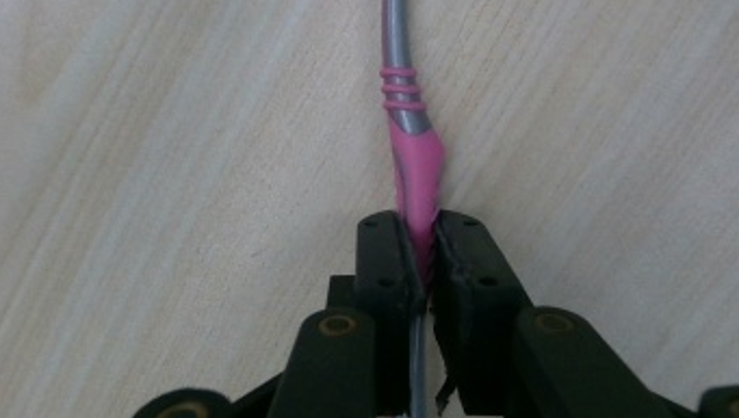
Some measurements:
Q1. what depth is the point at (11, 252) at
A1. 12.9 centimeters

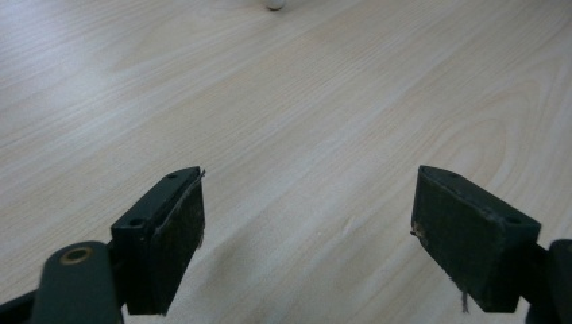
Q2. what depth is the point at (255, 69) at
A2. 18.3 centimeters

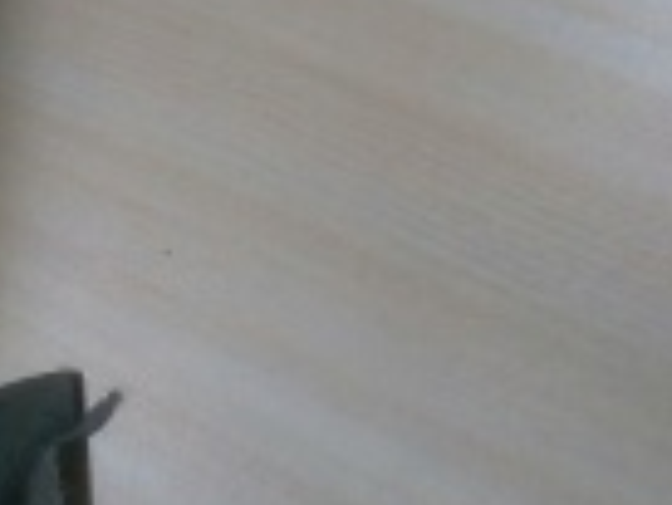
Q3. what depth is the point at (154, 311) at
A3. 16.4 centimeters

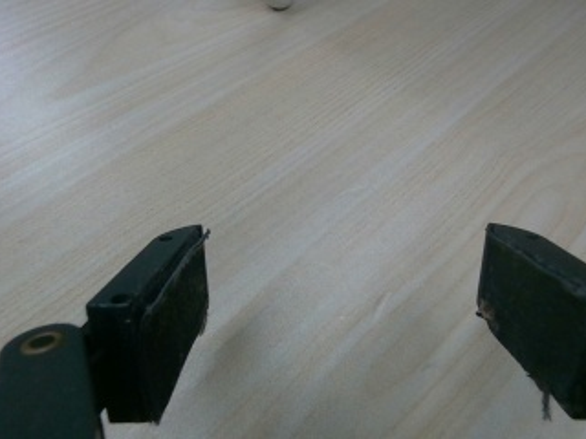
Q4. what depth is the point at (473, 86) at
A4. 17.8 centimeters

